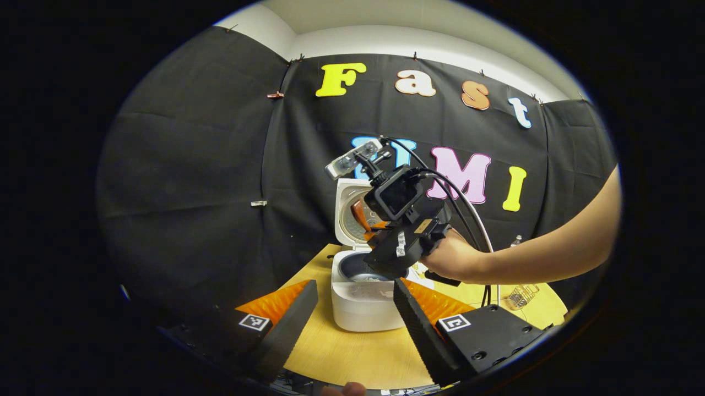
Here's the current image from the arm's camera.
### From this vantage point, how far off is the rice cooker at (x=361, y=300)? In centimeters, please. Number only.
29.1

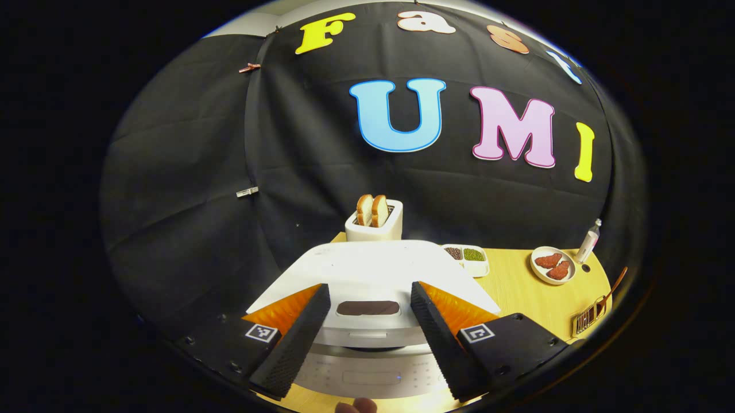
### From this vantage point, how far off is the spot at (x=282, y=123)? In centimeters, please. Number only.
62.3

